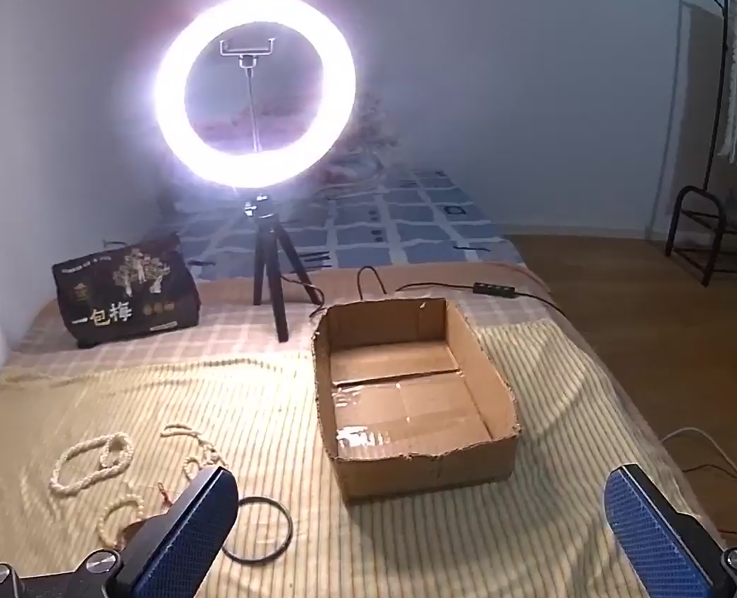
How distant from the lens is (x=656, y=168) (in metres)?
1.751

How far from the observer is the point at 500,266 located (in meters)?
0.811

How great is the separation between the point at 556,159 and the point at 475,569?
1875 millimetres

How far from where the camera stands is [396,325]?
22.29 inches

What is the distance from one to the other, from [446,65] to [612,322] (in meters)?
1.190

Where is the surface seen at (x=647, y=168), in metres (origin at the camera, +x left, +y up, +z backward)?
(-1.330, 0.681, -1.756)

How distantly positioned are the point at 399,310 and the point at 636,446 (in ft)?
1.086

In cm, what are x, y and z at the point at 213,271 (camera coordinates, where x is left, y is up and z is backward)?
(31.9, 6.2, -86.2)

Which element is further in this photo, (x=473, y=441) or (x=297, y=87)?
(x=297, y=87)

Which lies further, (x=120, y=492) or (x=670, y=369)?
(x=670, y=369)

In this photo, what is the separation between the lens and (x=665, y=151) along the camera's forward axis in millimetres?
1708

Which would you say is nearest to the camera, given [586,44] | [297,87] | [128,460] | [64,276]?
[128,460]

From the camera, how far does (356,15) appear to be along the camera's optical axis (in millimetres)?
1486

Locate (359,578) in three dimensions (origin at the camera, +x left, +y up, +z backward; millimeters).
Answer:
(13, -216, -291)

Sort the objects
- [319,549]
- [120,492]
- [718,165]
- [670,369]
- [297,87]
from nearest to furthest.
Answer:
1. [319,549]
2. [120,492]
3. [297,87]
4. [670,369]
5. [718,165]

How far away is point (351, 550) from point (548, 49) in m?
1.927

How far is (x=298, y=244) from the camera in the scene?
0.995m

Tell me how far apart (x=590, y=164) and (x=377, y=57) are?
1067 millimetres

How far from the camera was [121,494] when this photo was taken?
1.200 feet

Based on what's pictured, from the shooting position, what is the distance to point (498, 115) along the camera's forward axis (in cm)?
169.4

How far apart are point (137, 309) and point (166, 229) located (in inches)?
26.30

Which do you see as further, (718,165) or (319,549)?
(718,165)

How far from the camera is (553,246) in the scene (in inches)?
70.91
